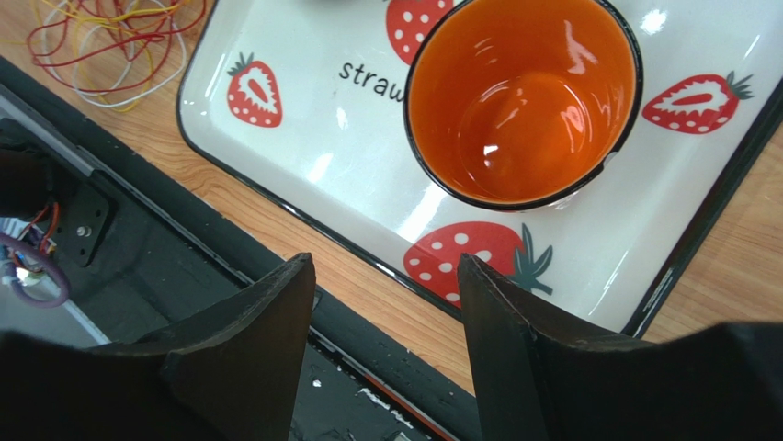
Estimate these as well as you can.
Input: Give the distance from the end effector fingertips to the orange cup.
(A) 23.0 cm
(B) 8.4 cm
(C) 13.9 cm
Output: C
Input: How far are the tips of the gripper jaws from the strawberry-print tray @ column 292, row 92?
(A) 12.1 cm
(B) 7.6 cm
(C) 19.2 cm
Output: C
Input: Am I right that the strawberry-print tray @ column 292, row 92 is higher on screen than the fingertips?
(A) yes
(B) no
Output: A
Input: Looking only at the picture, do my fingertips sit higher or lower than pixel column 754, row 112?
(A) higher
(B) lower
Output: B
